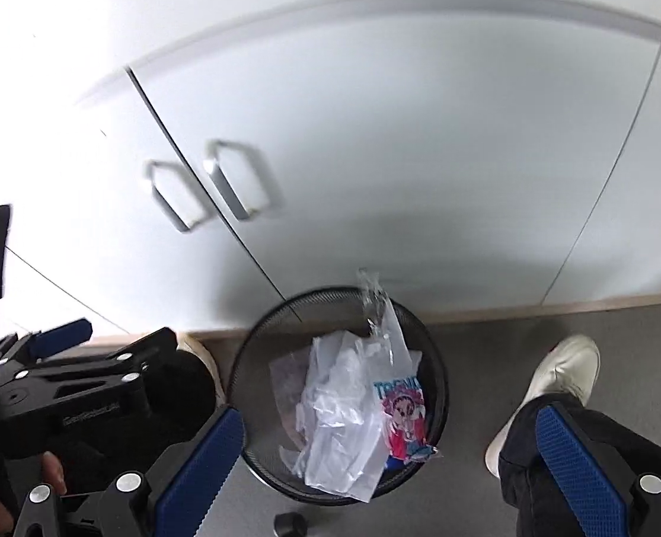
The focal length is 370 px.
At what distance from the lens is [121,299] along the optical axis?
54.7 cm

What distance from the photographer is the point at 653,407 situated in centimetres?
44.3

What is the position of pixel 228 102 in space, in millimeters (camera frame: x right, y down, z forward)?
(-84, -132, 261)

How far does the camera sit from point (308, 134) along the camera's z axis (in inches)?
11.46

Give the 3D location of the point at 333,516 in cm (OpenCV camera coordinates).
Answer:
(-1.0, 41.2, 51.0)

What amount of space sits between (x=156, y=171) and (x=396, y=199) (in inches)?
9.51

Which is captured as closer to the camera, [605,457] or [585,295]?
[605,457]

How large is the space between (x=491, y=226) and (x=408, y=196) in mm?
113

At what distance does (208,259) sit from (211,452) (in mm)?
392

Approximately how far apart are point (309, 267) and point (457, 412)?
356 mm

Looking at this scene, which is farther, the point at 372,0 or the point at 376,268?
the point at 376,268

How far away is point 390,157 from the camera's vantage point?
31.1 cm

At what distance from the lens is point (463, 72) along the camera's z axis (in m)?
0.23

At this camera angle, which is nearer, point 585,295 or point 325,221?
point 325,221

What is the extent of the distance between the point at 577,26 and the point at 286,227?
1.111ft

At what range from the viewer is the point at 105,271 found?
474mm

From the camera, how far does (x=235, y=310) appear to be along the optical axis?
580 millimetres

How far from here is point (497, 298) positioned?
539 millimetres

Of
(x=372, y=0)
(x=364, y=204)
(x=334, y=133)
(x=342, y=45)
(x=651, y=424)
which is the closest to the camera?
(x=372, y=0)

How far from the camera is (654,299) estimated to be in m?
0.53

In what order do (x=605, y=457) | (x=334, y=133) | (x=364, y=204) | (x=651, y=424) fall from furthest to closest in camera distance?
(x=651, y=424), (x=364, y=204), (x=334, y=133), (x=605, y=457)

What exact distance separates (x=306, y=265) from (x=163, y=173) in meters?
0.21

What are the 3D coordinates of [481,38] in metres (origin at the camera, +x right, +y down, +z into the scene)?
(0.096, -0.164, 0.201)
